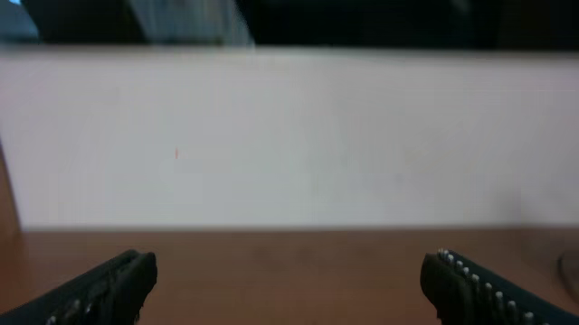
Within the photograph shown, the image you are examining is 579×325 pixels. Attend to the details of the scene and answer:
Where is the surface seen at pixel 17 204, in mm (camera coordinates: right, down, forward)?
(-573, 87, 608)

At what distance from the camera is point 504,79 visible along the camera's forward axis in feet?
1.958

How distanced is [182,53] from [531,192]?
0.808 m

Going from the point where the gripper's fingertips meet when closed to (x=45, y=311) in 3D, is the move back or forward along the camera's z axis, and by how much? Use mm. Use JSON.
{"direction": "back", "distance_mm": 38}

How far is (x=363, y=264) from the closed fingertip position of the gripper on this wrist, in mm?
474

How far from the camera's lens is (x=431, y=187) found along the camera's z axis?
2.115 ft

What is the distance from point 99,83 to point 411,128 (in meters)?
0.627

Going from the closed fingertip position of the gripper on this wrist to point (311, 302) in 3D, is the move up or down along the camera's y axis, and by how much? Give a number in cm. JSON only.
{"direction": "down", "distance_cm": 17.0}

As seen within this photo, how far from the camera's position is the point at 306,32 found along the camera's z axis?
1.929 feet

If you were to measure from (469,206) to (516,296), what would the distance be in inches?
27.36

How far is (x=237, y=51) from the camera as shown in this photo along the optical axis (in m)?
0.568

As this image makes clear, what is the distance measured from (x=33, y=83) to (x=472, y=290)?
2.447ft

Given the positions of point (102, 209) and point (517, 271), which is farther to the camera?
point (102, 209)

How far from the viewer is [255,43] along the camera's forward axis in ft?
1.929

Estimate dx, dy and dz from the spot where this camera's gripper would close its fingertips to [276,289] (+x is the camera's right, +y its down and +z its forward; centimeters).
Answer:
(-2.3, 16.3, 36.1)

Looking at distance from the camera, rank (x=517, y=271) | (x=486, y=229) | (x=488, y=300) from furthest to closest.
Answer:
(x=486, y=229) → (x=517, y=271) → (x=488, y=300)

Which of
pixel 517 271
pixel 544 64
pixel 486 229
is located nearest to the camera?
pixel 517 271

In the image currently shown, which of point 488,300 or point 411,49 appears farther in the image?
point 411,49

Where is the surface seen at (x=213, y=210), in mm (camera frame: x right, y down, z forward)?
(-167, 103, 633)

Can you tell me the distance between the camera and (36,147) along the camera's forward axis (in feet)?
1.917

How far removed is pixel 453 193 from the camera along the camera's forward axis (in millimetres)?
651

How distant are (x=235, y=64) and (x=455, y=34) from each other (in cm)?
45.6

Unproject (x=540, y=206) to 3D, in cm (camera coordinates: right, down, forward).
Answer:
(57.3, 10.0, 66.9)

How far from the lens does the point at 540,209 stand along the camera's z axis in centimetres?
67.1

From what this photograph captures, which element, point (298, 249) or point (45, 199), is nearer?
point (298, 249)

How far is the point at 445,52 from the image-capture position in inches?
24.02

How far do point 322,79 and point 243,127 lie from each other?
0.183 metres
